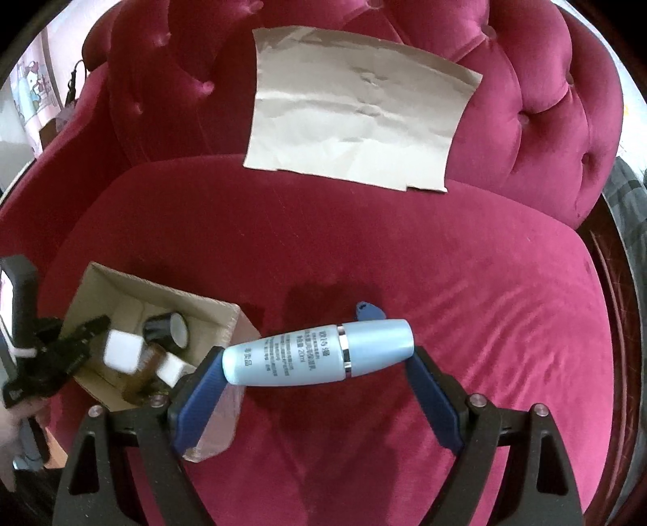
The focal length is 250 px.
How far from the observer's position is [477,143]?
0.954ft

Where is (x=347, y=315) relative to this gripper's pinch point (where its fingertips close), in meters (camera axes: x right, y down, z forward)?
(0.025, -0.002, 0.106)

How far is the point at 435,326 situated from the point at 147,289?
282mm

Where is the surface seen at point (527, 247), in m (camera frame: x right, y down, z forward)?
(0.310, -0.048, 0.272)

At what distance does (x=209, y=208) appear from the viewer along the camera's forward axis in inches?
12.30

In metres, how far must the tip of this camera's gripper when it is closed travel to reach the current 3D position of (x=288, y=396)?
0.10

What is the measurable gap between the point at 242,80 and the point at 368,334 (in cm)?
41.1

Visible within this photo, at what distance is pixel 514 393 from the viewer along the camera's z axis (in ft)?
0.61

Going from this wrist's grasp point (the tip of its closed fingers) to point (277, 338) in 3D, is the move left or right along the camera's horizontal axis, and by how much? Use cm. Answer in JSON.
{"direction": "left", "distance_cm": 2.0}

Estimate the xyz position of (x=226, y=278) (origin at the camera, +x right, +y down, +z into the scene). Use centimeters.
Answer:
(-10.1, -0.2, 25.8)

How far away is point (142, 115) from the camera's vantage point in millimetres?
339

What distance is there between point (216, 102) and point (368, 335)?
0.45 metres

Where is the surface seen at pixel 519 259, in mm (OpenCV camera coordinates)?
(275, -28, 261)

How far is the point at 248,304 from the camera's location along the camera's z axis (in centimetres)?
24.3

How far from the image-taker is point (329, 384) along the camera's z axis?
0.676 feet

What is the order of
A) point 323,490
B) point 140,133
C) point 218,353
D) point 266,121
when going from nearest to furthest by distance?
point 218,353
point 323,490
point 266,121
point 140,133

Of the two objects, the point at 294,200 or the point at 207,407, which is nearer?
the point at 207,407

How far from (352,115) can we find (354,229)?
18.4cm

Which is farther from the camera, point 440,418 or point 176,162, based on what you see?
point 176,162

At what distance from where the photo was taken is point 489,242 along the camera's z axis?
27.5cm

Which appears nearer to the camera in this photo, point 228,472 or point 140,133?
point 228,472

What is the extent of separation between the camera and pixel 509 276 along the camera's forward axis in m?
0.25

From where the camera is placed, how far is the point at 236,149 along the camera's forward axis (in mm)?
391

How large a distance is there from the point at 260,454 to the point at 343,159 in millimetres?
375

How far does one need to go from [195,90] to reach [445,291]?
0.51 metres

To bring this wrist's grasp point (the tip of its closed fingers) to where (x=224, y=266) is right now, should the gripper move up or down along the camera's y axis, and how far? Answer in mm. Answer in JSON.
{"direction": "up", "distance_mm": 52}

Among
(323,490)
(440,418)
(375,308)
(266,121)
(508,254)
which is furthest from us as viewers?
(266,121)
